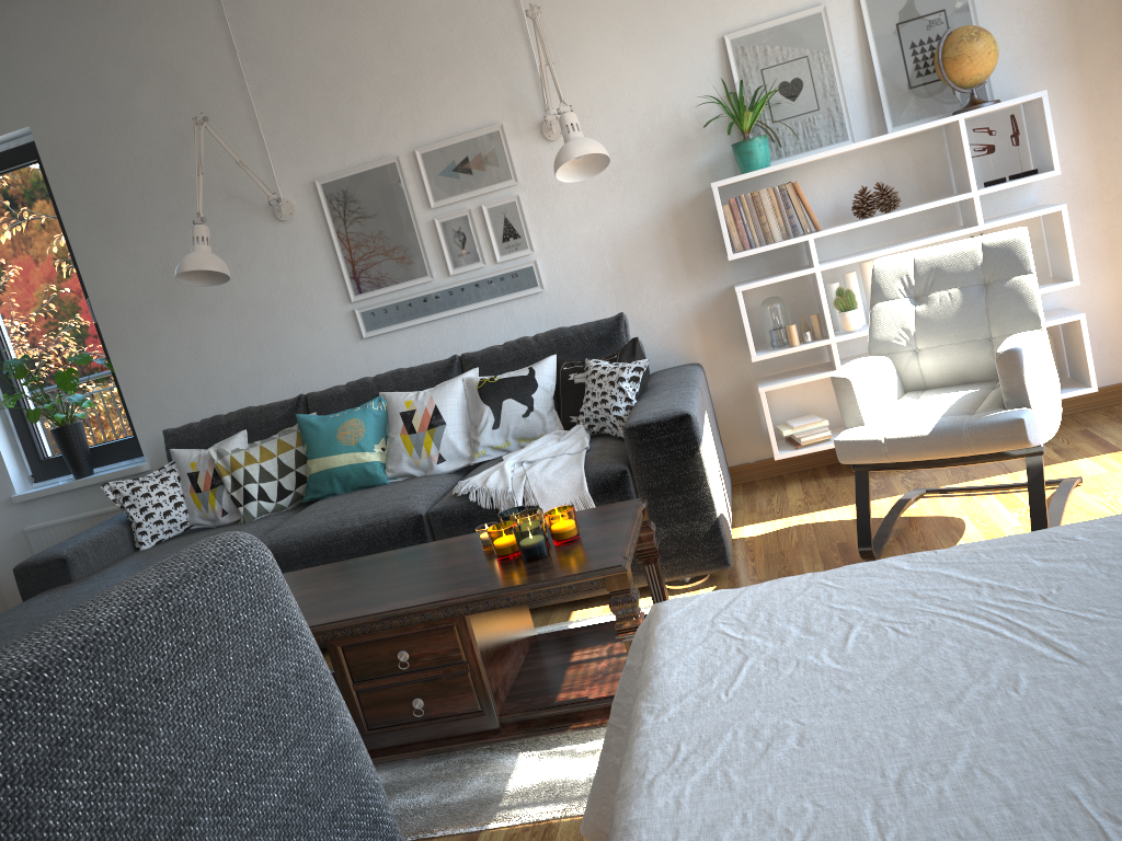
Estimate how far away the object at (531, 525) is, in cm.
249.1
